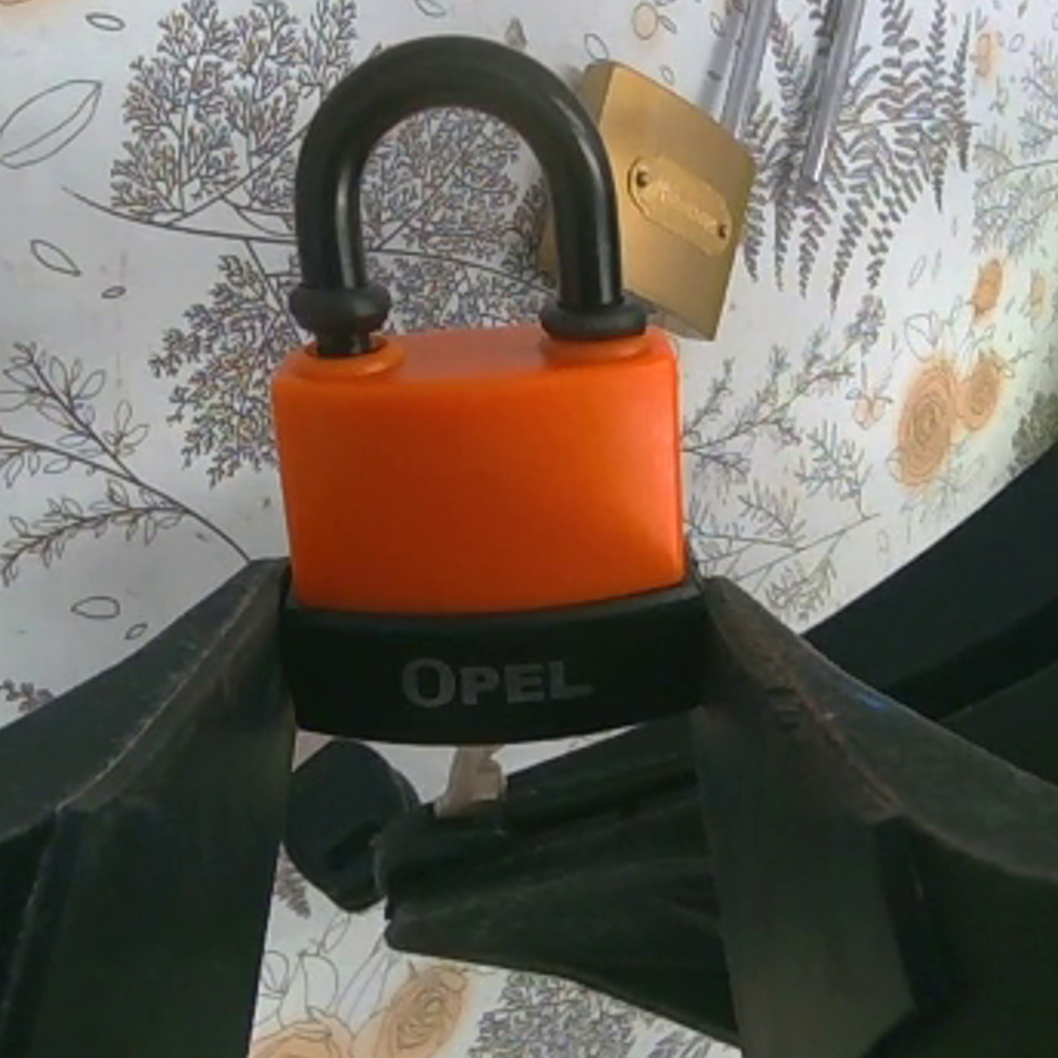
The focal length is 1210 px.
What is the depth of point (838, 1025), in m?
0.084
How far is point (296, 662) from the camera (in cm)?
13.0
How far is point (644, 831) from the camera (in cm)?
16.5
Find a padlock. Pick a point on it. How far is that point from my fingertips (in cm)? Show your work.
Where the fingertips would meet: pixel (493, 597), depth ≈ 14.9 cm
Padlock: pixel (484, 493), depth ≈ 12.2 cm
Ahead = object depth − fingertip depth = 12.2 − 14.9 = -2.7 cm
Right of the fingertips ≈ -0.1 cm
Down from the fingertips ≈ -1.4 cm
Total distance = √(ahead² + right² + down²) = √((-2.7)² + (-0.1)² + (-1.4)²) = 3.0 cm
